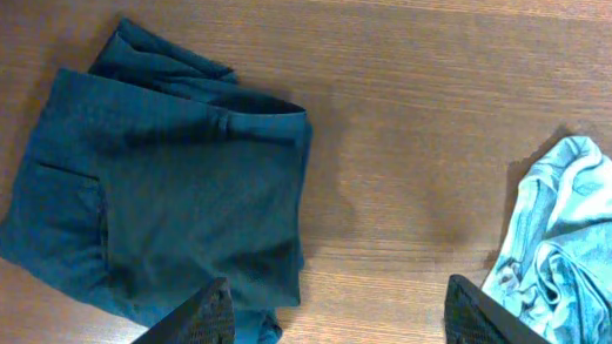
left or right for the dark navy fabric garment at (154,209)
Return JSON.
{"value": "left"}
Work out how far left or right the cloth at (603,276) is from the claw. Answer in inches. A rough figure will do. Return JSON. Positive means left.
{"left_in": -10}
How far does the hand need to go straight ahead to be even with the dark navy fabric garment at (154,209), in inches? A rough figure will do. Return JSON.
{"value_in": 8}
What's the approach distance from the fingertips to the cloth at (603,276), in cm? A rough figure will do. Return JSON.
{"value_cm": 21}
